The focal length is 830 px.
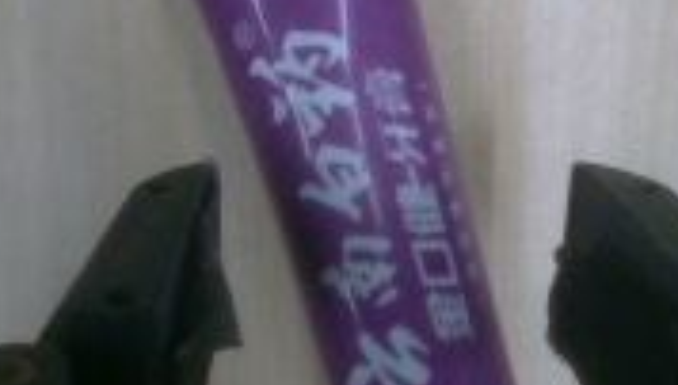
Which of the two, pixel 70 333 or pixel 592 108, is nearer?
pixel 70 333

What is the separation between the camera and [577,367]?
0.316 ft

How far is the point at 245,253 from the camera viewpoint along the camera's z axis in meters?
0.142

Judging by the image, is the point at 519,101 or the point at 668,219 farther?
the point at 519,101

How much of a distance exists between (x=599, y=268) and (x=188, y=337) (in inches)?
1.74

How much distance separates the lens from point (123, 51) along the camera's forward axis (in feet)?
0.439

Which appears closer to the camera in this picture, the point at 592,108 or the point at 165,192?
the point at 165,192

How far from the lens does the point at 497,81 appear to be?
13.6 cm

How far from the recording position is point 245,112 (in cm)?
10.2

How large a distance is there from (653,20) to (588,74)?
1.3 centimetres

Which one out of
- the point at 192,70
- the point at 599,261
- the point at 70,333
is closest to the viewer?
the point at 70,333

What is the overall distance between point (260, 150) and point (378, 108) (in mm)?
16

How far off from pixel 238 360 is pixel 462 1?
0.072 m

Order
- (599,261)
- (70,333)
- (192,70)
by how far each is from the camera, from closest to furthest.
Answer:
(70,333) → (599,261) → (192,70)

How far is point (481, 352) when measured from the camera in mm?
118

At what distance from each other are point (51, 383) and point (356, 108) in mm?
54

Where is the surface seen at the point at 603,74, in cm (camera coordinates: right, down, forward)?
(4.3, -1.9, 13.6)

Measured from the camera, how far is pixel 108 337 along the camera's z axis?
0.069 meters

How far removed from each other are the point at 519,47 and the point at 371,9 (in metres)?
0.038

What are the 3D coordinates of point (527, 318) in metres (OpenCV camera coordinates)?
(0.033, 0.022, 0.147)

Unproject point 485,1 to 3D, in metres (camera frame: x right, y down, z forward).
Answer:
(0.023, -0.031, 0.133)

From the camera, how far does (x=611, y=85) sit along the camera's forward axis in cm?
13.7

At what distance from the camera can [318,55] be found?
105mm
